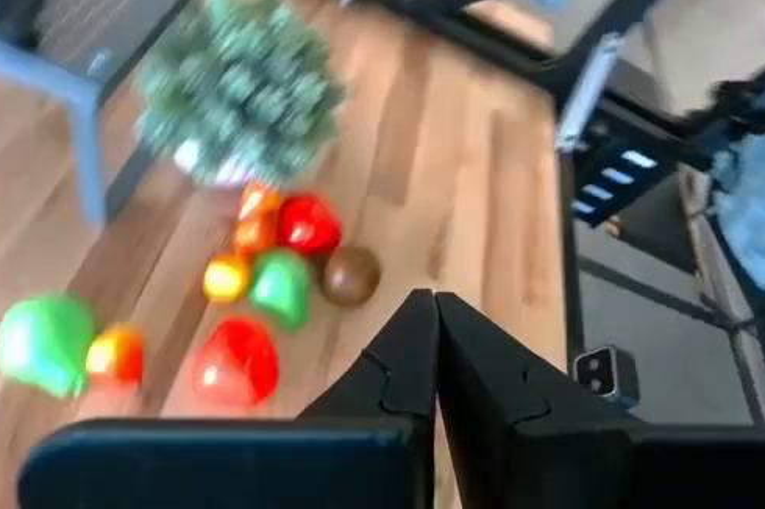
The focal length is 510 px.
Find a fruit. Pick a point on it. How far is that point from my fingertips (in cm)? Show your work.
Where the fingertips would meet: at (429, 321), depth ≈ 11.0 cm
Fruit: at (283, 286), depth ≈ 36.9 cm
Ahead = object depth − fingertip depth = 36.9 − 11.0 = 25.9 cm
Right of the fingertips ≈ -8.2 cm
Down from the fingertips ≈ 2.0 cm
Distance = √(ahead² + right² + down²) = √(25.9² + (-8.2)² + 2.0²) = 27.2 cm
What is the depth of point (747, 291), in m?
2.08
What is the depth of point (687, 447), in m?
0.03
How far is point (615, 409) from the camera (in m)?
0.06
